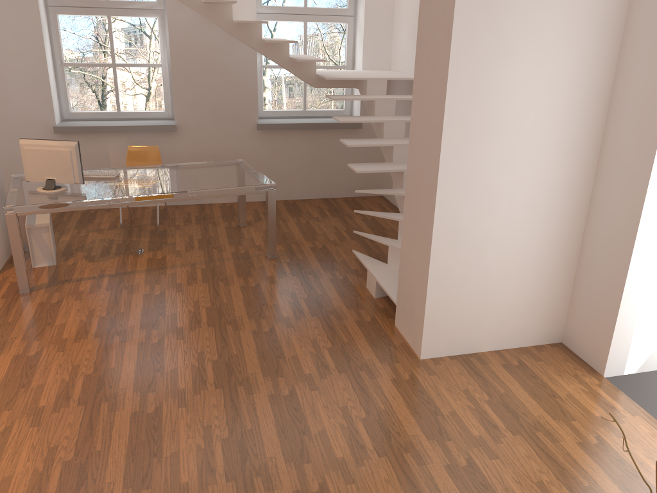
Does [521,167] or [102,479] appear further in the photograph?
[521,167]

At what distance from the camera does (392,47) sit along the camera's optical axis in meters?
7.04

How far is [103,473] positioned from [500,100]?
2987mm

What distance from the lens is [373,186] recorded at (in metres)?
7.67

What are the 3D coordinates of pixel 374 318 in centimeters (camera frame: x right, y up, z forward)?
(36, -56, 447)

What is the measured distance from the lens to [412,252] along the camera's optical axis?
393cm

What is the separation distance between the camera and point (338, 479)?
2862 millimetres

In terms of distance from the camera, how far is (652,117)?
326cm

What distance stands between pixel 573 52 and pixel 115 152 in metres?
5.17

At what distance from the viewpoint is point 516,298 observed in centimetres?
394

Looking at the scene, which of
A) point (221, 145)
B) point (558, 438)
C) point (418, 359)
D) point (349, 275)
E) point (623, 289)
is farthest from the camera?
point (221, 145)

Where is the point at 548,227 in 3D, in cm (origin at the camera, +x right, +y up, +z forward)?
(147, 13, 379)

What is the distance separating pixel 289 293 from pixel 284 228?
5.45ft

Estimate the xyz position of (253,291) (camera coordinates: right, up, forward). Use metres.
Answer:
(-0.64, -0.39, 4.85)

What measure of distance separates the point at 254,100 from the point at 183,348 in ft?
12.5

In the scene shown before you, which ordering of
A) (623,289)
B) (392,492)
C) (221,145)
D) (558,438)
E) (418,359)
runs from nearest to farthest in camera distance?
(392,492), (558,438), (623,289), (418,359), (221,145)

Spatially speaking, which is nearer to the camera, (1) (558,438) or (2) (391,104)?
(1) (558,438)

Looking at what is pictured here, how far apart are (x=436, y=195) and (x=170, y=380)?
6.68ft

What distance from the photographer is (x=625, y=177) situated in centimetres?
348

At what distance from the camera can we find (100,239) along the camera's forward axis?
592cm

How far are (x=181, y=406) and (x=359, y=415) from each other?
106cm

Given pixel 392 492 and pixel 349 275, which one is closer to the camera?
pixel 392 492

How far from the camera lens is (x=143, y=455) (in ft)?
9.79
